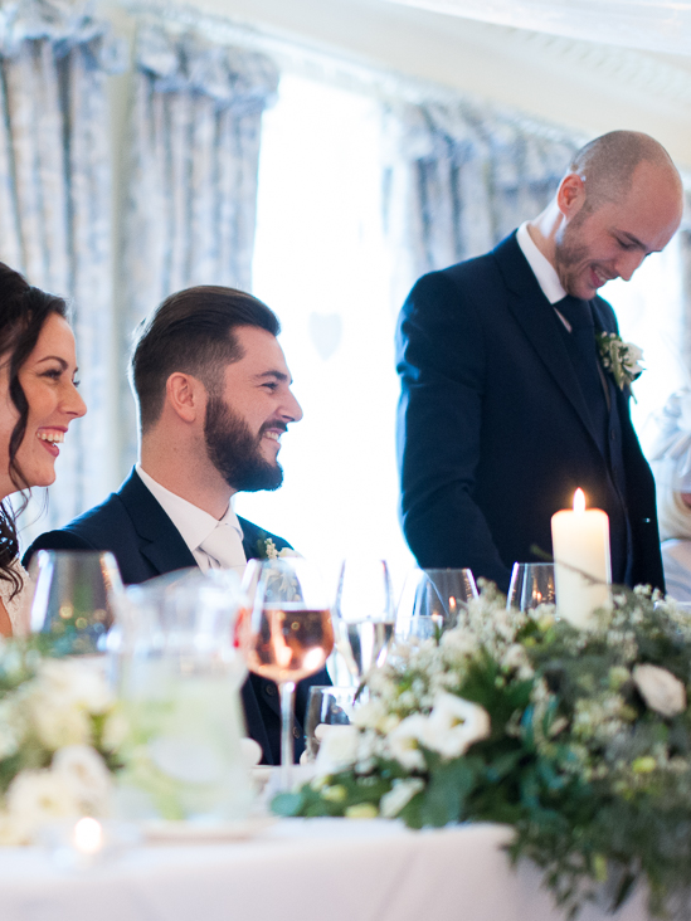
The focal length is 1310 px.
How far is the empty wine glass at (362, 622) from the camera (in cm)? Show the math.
Edges: (361, 557), (358, 686)
Actual size ≈ 13.9 cm
Size in the image = √((361 - 358)² + (686 - 557)²) = 129 px
Depth = focal length × actual size / size in the image = 1310 × 13.9 / 129 = 141.2 cm
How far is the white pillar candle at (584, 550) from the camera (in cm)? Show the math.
Edges: (579, 490), (583, 628)
Actual size ≈ 14.1 cm
Size in the image = √((583 - 579)² + (628 - 490)²) = 138 px
Depth = focal length × actual size / size in the image = 1310 × 14.1 / 138 = 133.8 cm
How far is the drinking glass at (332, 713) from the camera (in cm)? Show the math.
Edges: (322, 686), (312, 760)
Actual size ≈ 9.5 cm
Size in the image = √((322 - 312)² + (760 - 686)²) = 75 px
Depth = focal length × actual size / size in the image = 1310 × 9.5 / 75 = 165.9 cm
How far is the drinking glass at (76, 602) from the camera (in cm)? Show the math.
Edges: (76, 550), (76, 654)
Actual size ≈ 8.5 cm
Size in the image = 654 - 550 = 104 px
Depth = focal length × actual size / size in the image = 1310 × 8.5 / 104 = 107.1 cm
